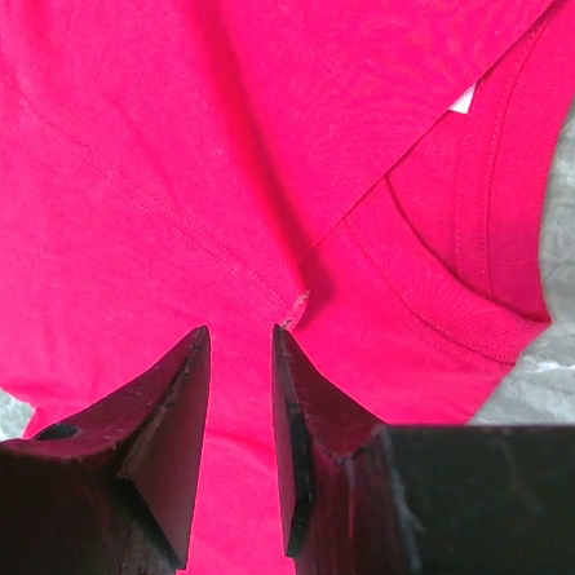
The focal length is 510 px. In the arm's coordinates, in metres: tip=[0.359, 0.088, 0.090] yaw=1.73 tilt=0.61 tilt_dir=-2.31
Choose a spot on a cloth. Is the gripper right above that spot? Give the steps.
Cloth: pixel (89, 166)
Spot straight below the gripper: (319, 253)
Gap right in the image: about -0.115 m
Gap up in the image: about 0.029 m
Image right, in the arm's axes = (cos(yaw), sin(yaw)) = (cos(1.73), sin(1.73)) = (-0.159, 0.987)
Image up, in the arm's axes = (-sin(yaw), cos(yaw)) = (-0.987, -0.159)
Move = gap right * image right + gap up * image up = -0.115 * (-0.159, 0.987) + 0.029 * (-0.987, -0.159) = (-0.010, -0.118) m
New position = tip + move = (0.359, 0.088) + (-0.010, -0.118) = (0.349, -0.030) m
Length of the move = sqrt((-0.010)^2 + (-0.118)^2) = 0.118 m
Lined up (within 0.02 m)? 0.118 >= 0.02, so no
